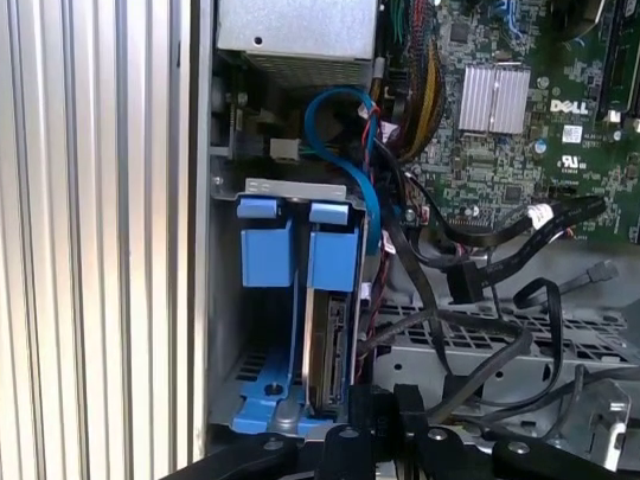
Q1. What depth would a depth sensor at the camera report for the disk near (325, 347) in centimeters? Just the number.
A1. 22.2

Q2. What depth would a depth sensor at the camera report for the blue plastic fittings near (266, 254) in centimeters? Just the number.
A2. 21.1

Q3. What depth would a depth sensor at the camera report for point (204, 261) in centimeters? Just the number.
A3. 20.2

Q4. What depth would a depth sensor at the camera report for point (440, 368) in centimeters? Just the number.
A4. 27.3

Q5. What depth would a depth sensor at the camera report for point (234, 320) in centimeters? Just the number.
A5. 27.2

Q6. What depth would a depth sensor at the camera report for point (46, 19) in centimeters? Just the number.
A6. 35.6

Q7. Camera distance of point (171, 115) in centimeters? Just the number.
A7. 36.0

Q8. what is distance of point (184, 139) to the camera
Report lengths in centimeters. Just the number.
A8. 36.2

